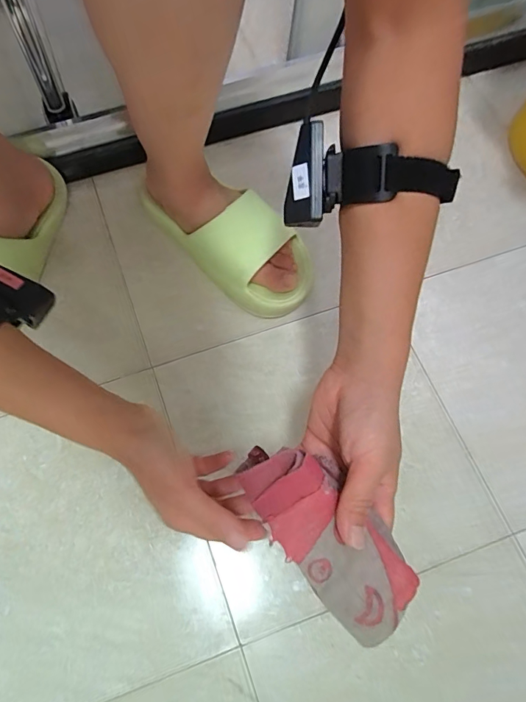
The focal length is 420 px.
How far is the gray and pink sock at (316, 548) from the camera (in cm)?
29.4
